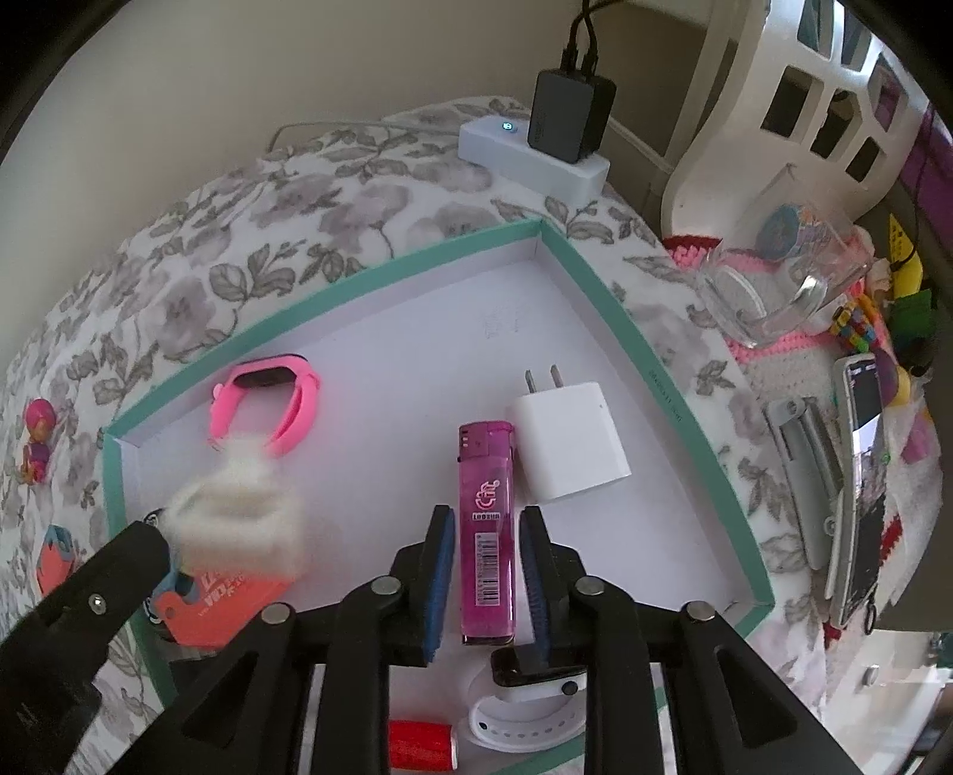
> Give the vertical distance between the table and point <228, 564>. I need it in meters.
0.037 m.
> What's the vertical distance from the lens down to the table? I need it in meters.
0.162 m.
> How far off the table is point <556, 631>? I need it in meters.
0.084 m.
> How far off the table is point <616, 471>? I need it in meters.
0.029 m.
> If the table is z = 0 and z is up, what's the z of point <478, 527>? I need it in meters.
0.031 m.
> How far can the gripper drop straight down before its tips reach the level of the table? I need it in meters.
0.028 m.
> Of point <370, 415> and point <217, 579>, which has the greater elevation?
Point <217, 579>.
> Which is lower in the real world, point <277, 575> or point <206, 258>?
Point <206, 258>.
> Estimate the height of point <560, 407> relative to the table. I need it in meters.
0.030 m.
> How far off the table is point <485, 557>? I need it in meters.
0.031 m.
